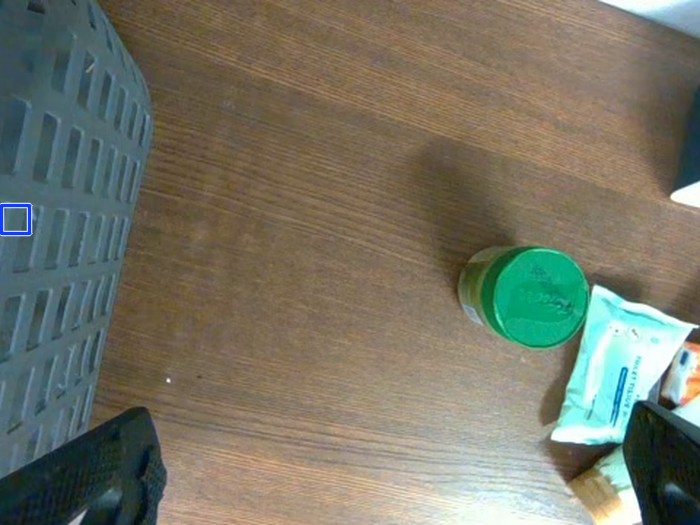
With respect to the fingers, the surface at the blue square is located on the left.
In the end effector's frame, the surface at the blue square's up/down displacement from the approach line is 0.9 cm up.
